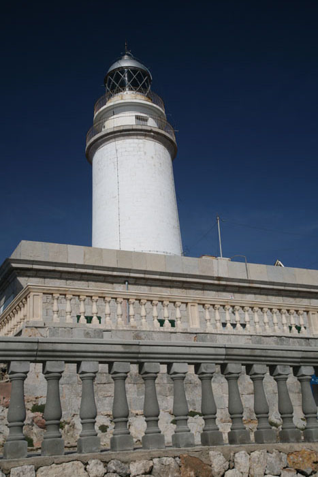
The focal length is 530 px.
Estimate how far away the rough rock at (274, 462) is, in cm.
507.8
